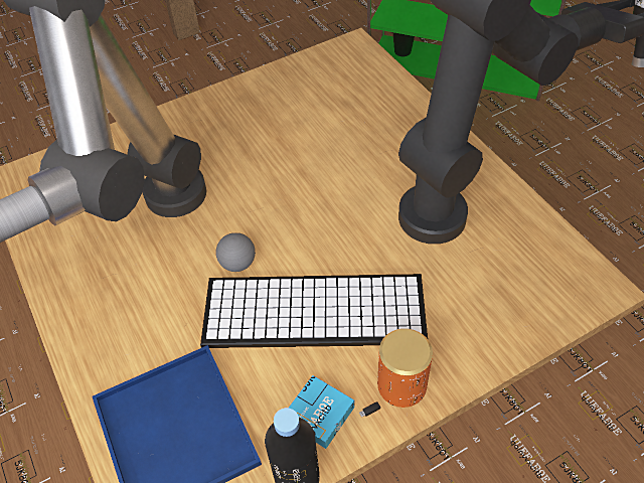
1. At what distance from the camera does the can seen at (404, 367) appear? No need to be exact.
94cm.
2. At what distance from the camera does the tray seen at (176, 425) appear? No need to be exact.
102cm.
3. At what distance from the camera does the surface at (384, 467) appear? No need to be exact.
171cm.
